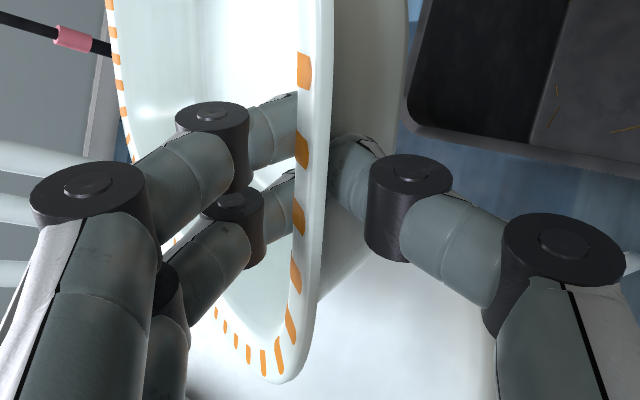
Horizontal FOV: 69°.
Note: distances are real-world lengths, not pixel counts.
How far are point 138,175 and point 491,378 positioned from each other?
0.239m

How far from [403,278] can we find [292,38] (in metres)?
0.160

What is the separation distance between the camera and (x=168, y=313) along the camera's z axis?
0.287ft

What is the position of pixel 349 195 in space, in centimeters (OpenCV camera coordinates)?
(0.7, -0.1, 11.2)

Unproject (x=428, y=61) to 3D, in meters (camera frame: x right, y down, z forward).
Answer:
(0.112, -0.143, 0.485)

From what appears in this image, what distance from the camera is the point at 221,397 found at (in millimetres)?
404

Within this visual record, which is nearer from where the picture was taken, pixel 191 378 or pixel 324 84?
pixel 324 84

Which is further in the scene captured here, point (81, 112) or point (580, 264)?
point (81, 112)

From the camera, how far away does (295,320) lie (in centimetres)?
12.7

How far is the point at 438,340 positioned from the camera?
272 mm

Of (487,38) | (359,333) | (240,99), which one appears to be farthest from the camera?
(487,38)

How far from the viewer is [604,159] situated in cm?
35.4

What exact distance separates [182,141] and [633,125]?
0.674 m

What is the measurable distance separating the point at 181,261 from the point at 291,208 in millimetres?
34

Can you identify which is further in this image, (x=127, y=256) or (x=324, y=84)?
(x=324, y=84)

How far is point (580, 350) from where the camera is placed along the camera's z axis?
0.063 meters

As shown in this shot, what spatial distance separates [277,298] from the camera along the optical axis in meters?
0.184

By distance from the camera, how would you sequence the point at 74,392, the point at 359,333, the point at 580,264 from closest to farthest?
the point at 74,392 < the point at 580,264 < the point at 359,333

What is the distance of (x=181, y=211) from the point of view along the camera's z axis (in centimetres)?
8.6

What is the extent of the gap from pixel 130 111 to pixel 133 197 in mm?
278

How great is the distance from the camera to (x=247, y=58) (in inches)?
9.98

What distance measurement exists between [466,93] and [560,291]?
514 mm

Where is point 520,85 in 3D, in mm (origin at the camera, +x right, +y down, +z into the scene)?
(270, -154, 634)
